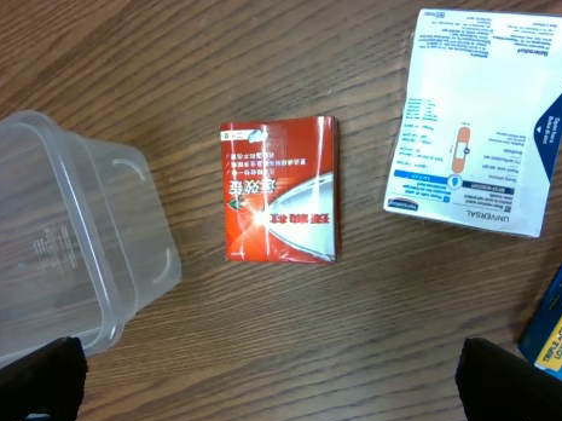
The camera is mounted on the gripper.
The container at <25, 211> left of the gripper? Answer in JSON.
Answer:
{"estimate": true}
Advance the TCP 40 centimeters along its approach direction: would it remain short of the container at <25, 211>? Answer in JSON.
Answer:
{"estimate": false}
